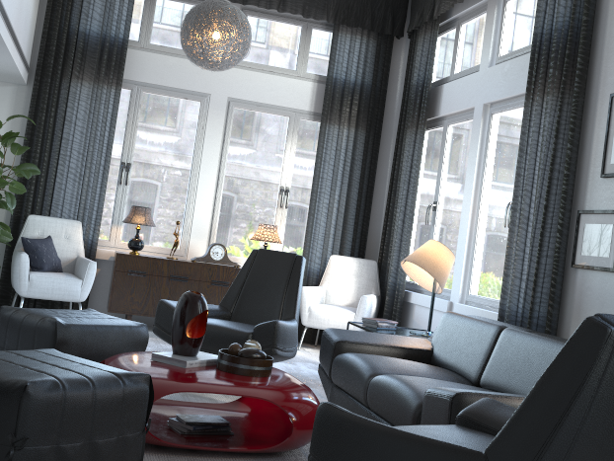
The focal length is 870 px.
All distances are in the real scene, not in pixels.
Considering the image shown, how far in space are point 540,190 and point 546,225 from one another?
226mm

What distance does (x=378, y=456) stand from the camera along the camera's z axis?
236cm

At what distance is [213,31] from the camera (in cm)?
597

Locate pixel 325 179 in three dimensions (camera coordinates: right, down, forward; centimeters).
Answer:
(16, -46, 784)

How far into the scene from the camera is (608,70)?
4.84 m

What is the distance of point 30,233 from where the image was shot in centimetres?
708

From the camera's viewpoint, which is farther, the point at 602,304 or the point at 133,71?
the point at 133,71

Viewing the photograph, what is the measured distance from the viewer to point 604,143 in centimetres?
476

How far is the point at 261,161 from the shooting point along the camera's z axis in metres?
7.87

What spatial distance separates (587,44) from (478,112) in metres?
1.55

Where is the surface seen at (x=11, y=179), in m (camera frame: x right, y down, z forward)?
(-2.27, -0.40, 6.72)

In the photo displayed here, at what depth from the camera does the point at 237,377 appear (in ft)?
12.0

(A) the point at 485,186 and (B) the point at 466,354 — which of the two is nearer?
(B) the point at 466,354

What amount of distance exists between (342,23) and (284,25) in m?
0.52

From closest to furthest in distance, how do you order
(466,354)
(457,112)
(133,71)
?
(466,354), (457,112), (133,71)

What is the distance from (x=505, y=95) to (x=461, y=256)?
4.01 ft

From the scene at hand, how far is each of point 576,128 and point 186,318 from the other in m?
2.57

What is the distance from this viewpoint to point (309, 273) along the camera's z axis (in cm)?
785

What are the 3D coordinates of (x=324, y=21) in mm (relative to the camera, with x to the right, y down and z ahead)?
(159, -1923, 7965)

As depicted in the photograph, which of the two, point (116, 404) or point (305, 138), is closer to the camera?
point (116, 404)

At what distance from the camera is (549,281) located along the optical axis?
5059 mm

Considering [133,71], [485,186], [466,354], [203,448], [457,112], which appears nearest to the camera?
[203,448]

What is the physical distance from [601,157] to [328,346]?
1.84m
